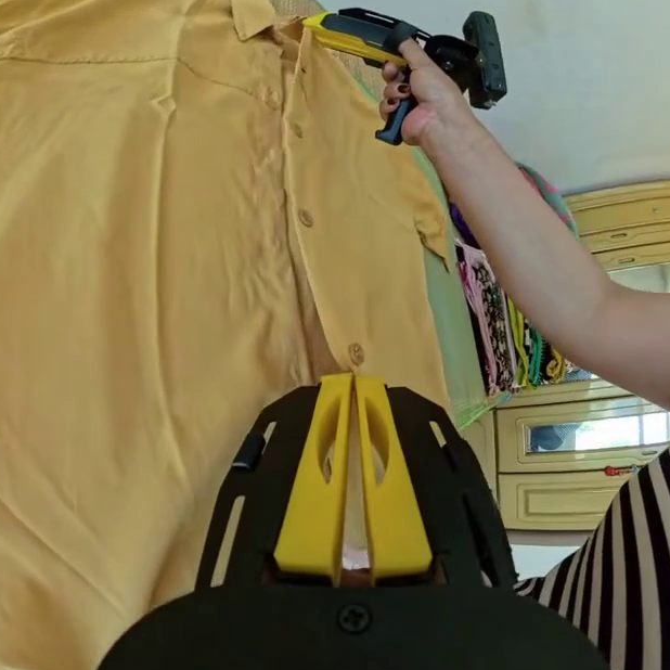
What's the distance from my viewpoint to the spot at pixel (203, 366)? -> About 8.4 inches.
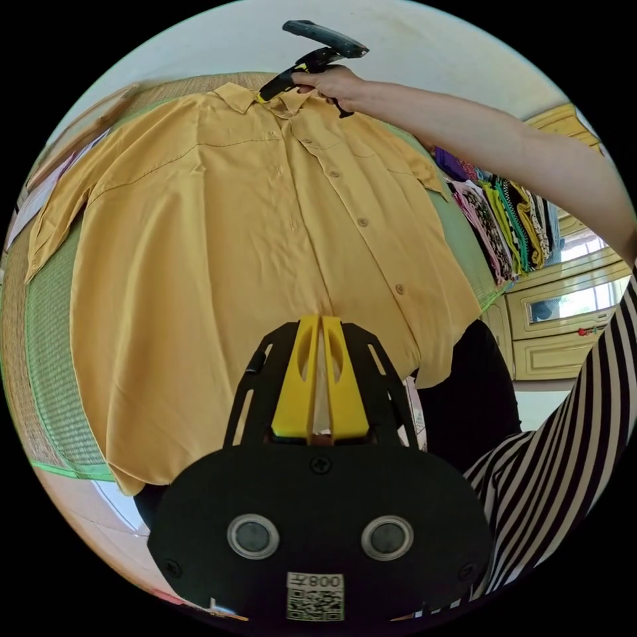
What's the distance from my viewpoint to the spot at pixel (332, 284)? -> About 9.7 inches.
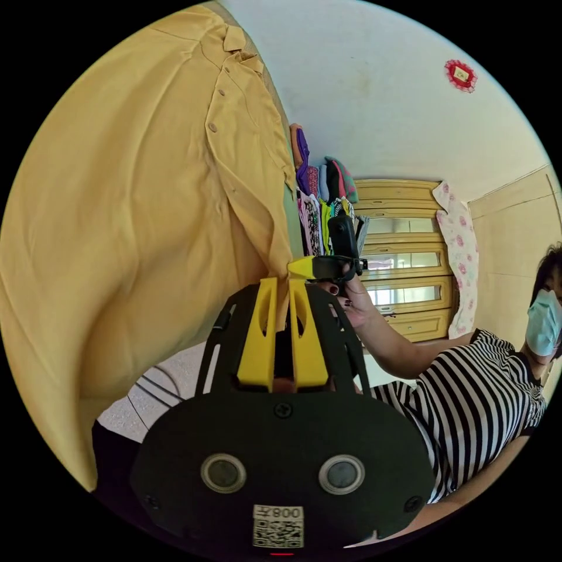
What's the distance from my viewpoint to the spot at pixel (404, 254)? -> About 69.2 inches.
